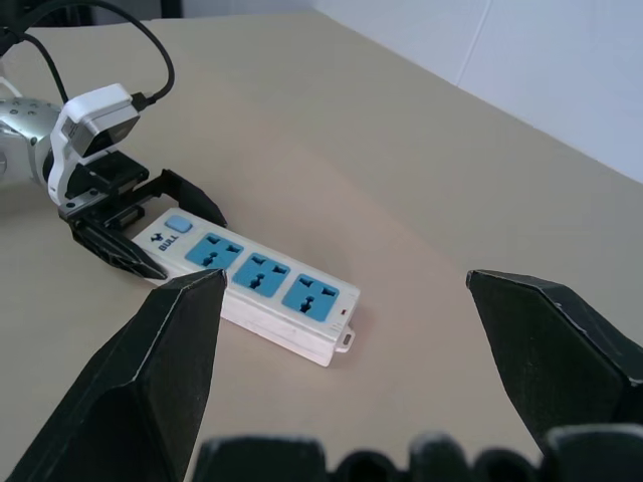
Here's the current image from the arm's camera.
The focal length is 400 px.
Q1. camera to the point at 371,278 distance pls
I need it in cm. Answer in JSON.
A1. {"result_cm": 36.4}

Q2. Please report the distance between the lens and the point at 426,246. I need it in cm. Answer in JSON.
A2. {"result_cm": 40.9}

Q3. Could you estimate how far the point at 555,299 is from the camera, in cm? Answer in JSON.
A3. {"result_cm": 7.2}

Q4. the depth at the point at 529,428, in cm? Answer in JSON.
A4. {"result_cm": 7.8}

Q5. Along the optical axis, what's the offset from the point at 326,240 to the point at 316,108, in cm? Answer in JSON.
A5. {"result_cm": 19.5}

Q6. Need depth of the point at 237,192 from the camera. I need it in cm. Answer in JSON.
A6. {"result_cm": 41.8}

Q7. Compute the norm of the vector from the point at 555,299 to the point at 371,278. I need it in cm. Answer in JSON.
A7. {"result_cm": 29.3}

